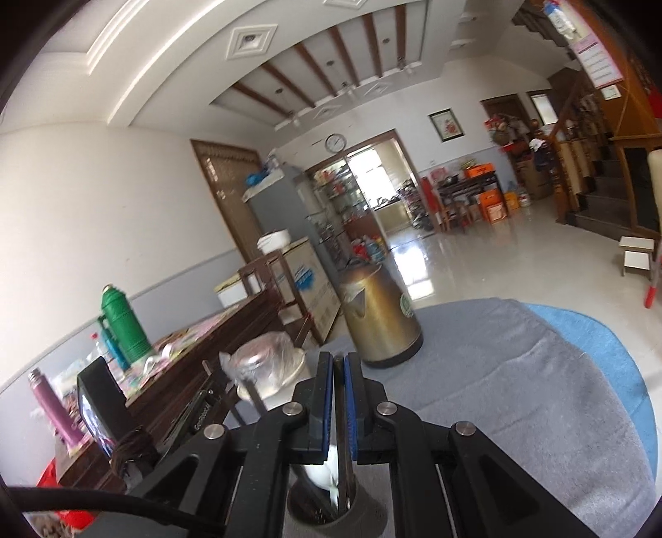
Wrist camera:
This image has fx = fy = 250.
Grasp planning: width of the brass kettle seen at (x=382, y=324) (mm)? Approx. 136 mm
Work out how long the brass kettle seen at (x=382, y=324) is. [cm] Approx. 23.5 cm
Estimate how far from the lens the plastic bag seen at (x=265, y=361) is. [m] Approx. 0.483 m
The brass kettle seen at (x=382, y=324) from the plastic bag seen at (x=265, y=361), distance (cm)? Approx. 24.5 cm
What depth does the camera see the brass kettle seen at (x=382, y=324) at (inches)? Approx. 19.2 in
